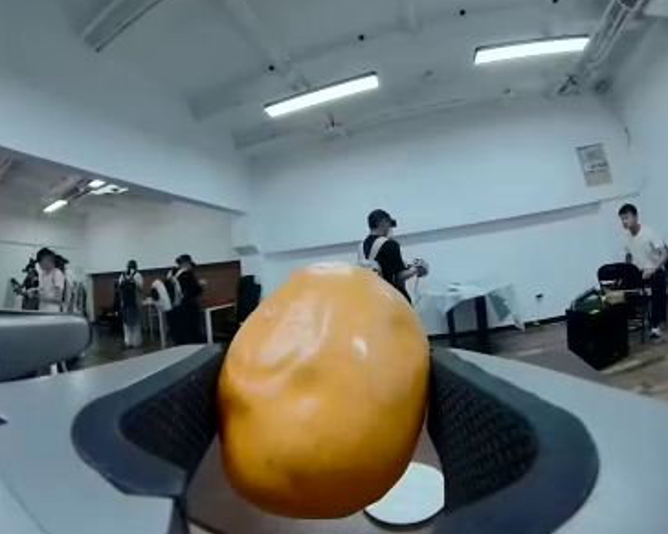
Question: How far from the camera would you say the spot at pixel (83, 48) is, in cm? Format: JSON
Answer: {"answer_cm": 167.5}

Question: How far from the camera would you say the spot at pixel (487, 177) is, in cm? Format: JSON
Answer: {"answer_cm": 358.9}

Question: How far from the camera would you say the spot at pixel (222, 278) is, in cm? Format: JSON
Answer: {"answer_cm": 506.6}

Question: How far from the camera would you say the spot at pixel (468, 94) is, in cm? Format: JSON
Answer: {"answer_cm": 328.4}

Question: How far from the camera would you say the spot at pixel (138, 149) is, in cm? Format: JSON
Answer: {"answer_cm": 254.4}

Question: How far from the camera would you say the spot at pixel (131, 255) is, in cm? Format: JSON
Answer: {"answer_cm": 593.5}

